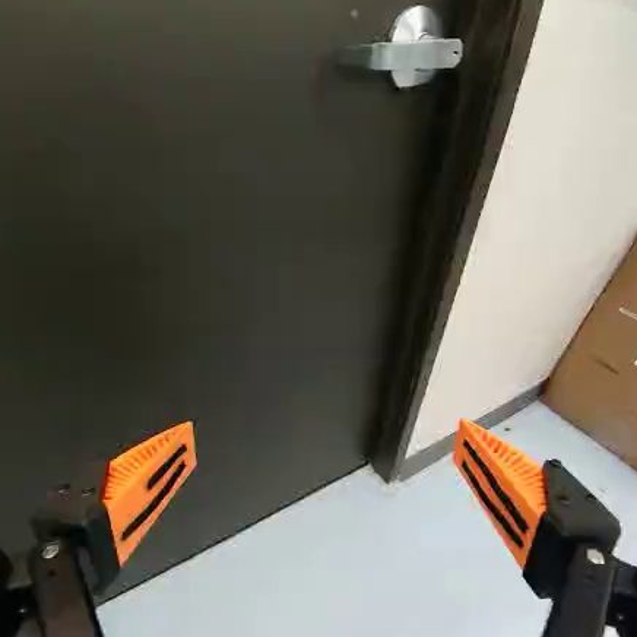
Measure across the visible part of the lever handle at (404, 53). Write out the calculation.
Physical span ≈ 7.8 cm
Endpoints: (389, 31), (425, 84)
Span in the image = √((425 - 389)² + (84 - 31)²) = 64 px
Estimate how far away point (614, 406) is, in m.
1.071
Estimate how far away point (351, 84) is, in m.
0.420
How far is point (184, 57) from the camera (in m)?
0.332
